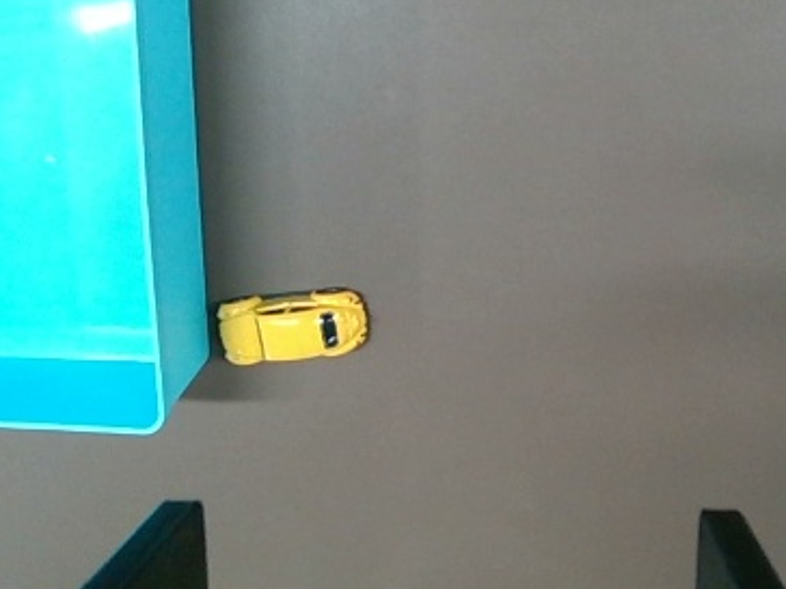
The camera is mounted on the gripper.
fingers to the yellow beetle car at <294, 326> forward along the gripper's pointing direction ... 0.42 metres
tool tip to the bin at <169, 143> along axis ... 0.38 metres
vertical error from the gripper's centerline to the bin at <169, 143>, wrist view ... 0.09 metres up
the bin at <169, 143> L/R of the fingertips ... left
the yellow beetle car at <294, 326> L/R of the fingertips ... left
